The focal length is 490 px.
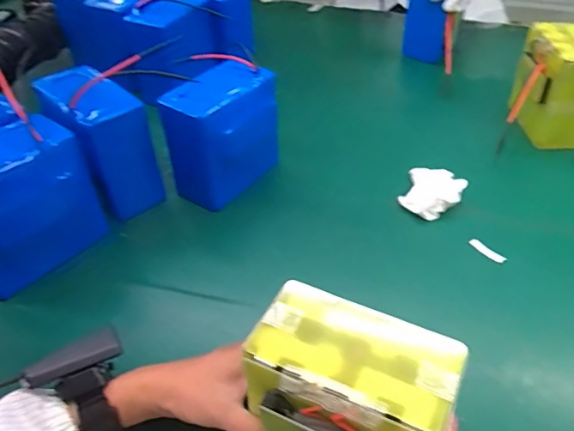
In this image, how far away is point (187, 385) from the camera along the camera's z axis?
407mm

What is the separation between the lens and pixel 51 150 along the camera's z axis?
0.523m

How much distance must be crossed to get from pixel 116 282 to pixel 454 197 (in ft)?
1.411

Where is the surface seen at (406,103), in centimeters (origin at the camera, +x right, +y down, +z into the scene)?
(25.4, -23.8, 102.9)

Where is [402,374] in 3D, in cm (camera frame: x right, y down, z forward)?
(7.6, 10.4, 31.7)

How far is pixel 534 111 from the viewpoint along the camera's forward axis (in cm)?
71.8

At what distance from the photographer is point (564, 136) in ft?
2.315

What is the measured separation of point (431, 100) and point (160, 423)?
32.18 inches

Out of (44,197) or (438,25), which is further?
(438,25)

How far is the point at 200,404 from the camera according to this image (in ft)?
1.297

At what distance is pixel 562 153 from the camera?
0.721 m

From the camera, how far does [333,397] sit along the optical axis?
0.310m

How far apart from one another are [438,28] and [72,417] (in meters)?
0.831

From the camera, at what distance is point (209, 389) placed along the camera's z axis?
0.403m

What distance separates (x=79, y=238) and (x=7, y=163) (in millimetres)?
136

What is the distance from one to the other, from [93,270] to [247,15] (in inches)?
20.03

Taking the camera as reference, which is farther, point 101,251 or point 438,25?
point 438,25

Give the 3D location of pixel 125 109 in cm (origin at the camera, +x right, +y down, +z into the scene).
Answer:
(-18.4, -12.2, 58.2)

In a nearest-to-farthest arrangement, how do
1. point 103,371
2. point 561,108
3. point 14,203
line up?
point 103,371, point 14,203, point 561,108

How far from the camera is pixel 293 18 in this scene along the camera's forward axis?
1163 mm

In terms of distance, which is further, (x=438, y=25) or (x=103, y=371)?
(x=438, y=25)

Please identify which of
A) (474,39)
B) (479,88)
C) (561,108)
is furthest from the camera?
(474,39)

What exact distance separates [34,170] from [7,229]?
0.229 ft
